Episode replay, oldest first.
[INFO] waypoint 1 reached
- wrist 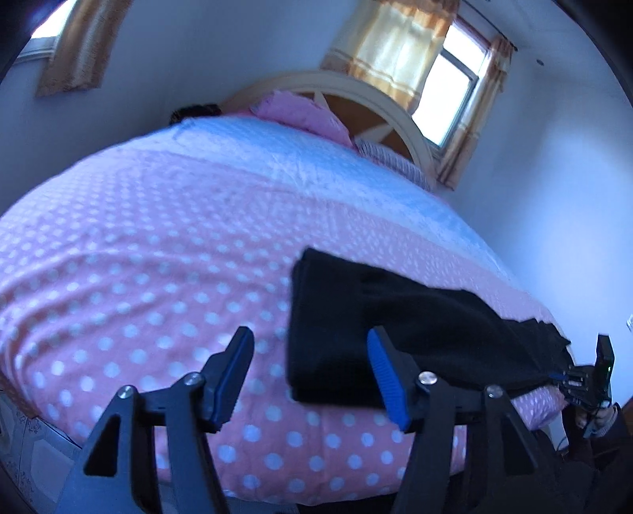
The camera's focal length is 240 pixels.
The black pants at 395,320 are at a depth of 18.6 centimetres.
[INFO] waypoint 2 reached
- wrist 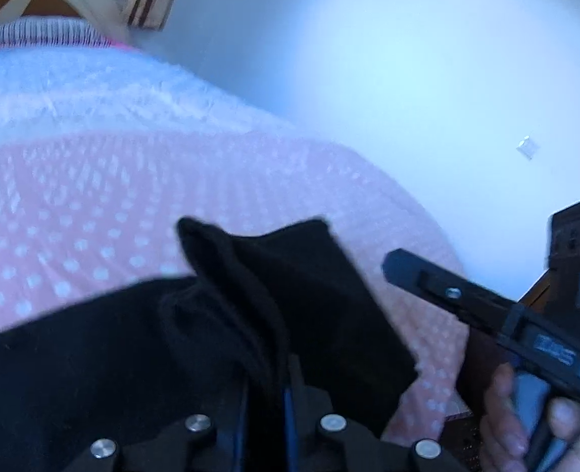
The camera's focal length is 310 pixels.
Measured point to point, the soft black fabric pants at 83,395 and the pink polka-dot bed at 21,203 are 16.9 centimetres apart.
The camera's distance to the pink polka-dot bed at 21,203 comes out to 16.8 centimetres.
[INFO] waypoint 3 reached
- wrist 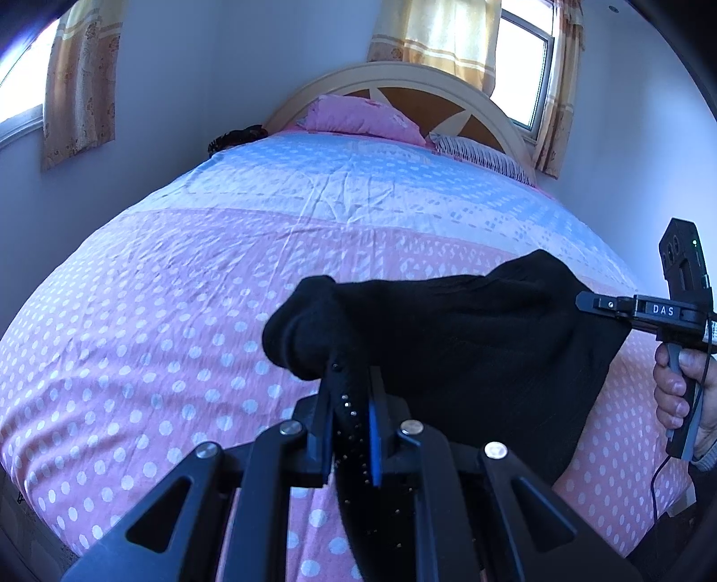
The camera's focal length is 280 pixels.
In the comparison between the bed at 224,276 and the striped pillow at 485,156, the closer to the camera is the bed.
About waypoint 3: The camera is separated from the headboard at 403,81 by 123.4 centimetres.
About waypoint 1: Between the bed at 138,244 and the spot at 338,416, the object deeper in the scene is the bed at 138,244.
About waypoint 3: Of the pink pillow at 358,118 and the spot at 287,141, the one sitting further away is the pink pillow at 358,118.
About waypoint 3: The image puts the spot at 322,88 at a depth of 129.5 centimetres.
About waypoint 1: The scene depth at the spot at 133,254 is 15.4 centimetres.
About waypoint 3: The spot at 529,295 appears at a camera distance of 18.6 centimetres.
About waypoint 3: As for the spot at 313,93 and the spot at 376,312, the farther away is the spot at 313,93.
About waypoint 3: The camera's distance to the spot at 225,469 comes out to 6.2 centimetres.
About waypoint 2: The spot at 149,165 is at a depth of 28.3 centimetres.
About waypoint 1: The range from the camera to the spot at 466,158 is 166.8 centimetres.
